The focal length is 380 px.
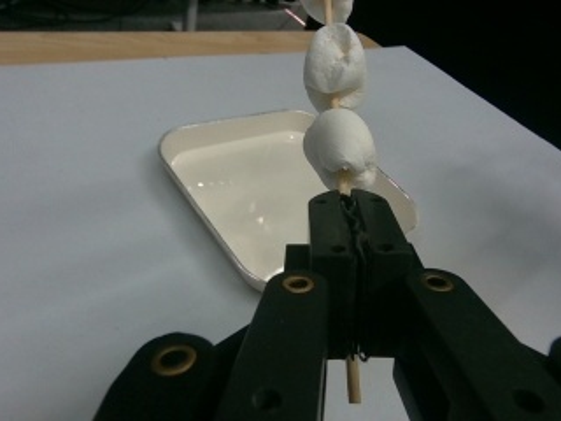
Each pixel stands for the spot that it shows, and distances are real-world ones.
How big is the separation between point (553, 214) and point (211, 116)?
339 millimetres

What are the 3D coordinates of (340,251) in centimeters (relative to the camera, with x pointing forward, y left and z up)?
(7.9, -1.3, -0.9)

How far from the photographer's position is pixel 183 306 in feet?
0.665

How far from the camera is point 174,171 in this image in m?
0.245

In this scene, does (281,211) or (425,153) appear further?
(425,153)

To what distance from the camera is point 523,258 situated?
0.297m

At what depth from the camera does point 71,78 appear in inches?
12.63

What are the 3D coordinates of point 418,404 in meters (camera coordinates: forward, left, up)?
(0.064, -0.024, -0.034)

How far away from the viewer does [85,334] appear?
0.597 feet

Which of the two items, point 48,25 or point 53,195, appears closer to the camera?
point 53,195

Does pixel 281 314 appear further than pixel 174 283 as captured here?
No

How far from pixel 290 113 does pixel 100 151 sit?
5.97 inches

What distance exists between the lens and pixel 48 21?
1569 millimetres

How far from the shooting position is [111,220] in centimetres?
23.1

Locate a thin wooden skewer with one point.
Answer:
(355, 388)

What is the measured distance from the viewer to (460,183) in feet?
1.153

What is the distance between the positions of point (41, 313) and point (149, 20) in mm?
1909
